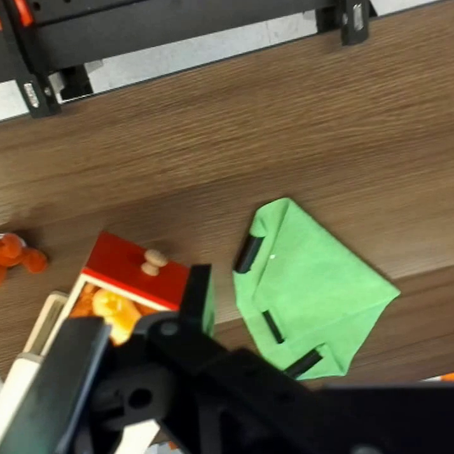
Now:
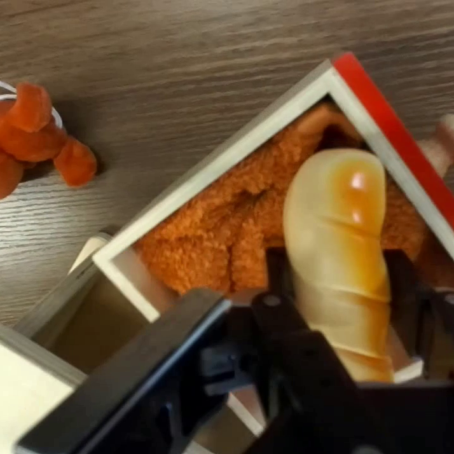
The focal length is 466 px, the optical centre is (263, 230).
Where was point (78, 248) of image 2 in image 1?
[43, 301]
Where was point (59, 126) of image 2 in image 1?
[24, 246]
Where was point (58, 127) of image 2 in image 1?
[23, 246]
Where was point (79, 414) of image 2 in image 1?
on the gripper
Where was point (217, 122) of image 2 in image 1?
[108, 230]
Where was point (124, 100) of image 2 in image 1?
[56, 226]
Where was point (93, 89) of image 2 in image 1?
[37, 223]
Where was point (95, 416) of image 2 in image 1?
on the gripper
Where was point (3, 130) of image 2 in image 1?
out of view
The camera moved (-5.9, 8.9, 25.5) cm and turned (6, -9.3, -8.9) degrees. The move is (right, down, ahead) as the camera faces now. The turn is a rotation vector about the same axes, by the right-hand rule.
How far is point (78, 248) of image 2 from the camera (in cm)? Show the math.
In image 1: (43, 301)
Lens distortion: small
Without the rotation = (43, 301) rotated by (-6, 9.3, 8.9) degrees = (115, 318)
Disparity in y = 318 − 248 = 70 px
Pixels from centre = 318 − 230 = 88 px
Depth = (focal length × move down − pixels from centre × move ahead) ÷ disparity = (466 × 8.9 − 88 × 25.5) ÷ 70 = (4147.4 − 2244) ÷ 70 = 1903.4 ÷ 70 = 27.2 cm
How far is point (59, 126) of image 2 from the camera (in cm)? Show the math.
In image 1: (24, 246)
Lens distortion: small
Without the rotation = (24, 246) rotated by (-6, 9.3, 8.9) degrees = (109, 263)
Disparity in y = 263 − 126 = 137 px
Pixels from centre = 263 − 230 = 33 px
Depth = (focal length × move down − pixels from centre × move ahead) ÷ disparity = (466 × 8.9 − 33 × 25.5) ÷ 137 = (4147.4 − 841.5) ÷ 137 = 3305.9 ÷ 137 = 24.1 cm
